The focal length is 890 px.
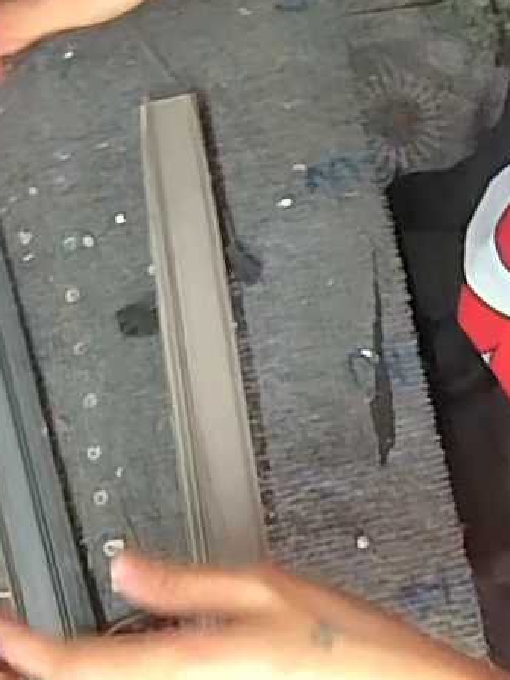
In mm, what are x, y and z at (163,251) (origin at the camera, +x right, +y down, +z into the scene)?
(-45, -43, 426)

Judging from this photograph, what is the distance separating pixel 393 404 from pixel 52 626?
183 millimetres

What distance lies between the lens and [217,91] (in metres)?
0.442

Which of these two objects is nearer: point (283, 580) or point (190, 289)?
point (283, 580)

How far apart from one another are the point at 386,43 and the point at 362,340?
3.784 ft

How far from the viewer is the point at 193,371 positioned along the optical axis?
420 millimetres

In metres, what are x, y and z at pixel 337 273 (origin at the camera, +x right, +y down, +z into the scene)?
(0.040, -0.032, 0.431)

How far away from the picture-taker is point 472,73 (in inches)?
57.22

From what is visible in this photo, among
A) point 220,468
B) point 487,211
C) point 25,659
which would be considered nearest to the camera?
point 25,659

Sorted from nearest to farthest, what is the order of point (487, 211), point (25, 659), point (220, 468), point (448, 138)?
point (25, 659), point (487, 211), point (220, 468), point (448, 138)

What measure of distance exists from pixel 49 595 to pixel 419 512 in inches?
6.72

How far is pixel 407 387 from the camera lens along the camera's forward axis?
0.420m

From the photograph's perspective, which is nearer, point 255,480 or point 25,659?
point 25,659

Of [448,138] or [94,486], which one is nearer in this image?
[94,486]

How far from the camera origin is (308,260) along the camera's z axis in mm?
433

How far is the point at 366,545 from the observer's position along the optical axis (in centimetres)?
41.0

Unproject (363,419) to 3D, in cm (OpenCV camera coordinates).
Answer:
(5.0, 3.7, 41.8)

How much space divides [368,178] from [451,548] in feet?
0.590

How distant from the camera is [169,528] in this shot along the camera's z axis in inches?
16.08

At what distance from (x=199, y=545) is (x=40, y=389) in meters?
0.107

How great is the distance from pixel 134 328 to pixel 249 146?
109 mm

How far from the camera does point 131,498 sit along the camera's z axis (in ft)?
1.355

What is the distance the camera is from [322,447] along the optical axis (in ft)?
1.369
